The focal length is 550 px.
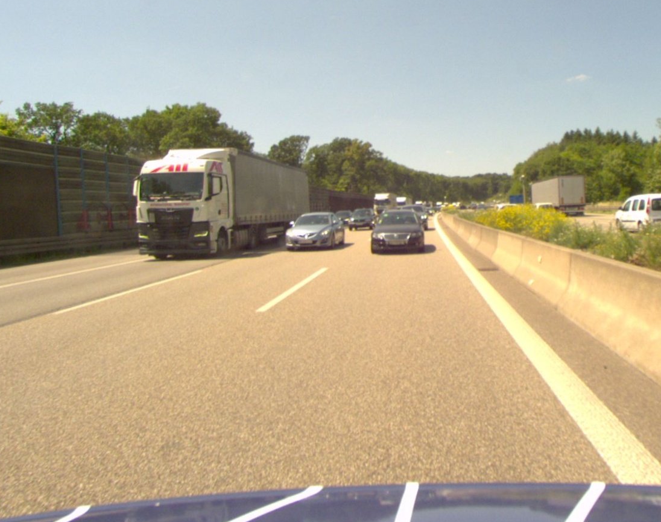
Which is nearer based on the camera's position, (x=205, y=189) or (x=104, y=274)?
(x=104, y=274)

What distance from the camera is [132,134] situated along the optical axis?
261 feet

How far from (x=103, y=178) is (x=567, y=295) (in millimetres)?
26643

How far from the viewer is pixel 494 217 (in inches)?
675

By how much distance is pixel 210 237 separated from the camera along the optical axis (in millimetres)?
19372

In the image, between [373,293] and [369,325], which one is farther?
[373,293]

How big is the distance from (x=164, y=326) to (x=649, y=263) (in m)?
6.72

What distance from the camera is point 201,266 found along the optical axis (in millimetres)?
18000

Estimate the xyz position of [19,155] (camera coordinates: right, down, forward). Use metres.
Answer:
(-12.01, -4.34, 23.65)

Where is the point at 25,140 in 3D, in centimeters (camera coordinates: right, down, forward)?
(-1215, -504, 2424)

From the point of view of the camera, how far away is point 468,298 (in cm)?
951

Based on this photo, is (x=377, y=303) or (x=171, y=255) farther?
(x=171, y=255)

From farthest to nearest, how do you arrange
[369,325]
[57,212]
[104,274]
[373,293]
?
[57,212] → [104,274] → [373,293] → [369,325]

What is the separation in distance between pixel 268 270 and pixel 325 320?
7513 mm

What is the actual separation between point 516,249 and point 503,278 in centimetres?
74

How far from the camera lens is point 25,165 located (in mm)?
24032

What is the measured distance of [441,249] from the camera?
774 inches

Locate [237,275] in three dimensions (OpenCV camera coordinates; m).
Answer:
(-2.28, 0.32, 15.02)

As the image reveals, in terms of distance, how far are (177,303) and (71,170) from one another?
62.1 ft

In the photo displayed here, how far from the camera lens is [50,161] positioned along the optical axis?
25.5 metres

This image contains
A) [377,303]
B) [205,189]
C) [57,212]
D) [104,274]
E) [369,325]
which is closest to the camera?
[369,325]

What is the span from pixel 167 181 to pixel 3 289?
7694 millimetres

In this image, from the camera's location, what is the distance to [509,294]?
381 inches
